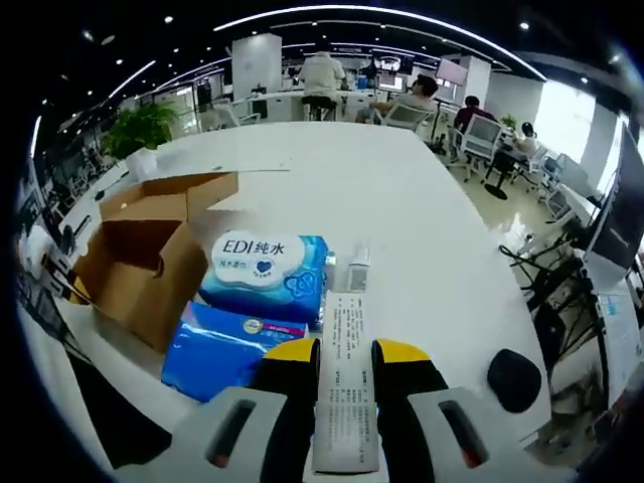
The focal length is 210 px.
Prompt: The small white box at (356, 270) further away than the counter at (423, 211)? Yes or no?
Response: no

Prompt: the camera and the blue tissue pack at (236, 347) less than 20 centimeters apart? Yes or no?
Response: yes

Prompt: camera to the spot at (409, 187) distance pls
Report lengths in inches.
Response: about 18.3 inches

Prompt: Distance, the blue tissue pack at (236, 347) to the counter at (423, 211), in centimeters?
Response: about 38.7 centimeters

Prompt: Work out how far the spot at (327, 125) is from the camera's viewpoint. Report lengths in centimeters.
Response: about 86.5 centimeters

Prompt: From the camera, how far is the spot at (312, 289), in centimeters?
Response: about 20.5 centimeters

